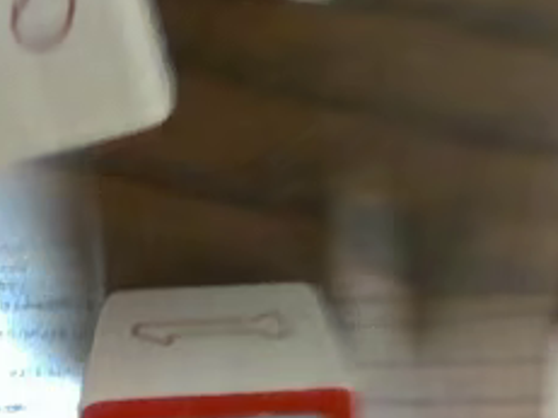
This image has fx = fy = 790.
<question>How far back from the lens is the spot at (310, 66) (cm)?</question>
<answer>10.2 cm</answer>
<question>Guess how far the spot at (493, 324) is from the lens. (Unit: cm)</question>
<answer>11.6 cm</answer>
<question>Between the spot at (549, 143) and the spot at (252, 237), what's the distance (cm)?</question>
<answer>4.3 cm</answer>
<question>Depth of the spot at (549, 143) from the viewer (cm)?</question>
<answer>10.9 cm</answer>
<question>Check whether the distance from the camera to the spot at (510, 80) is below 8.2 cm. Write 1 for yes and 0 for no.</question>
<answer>0</answer>
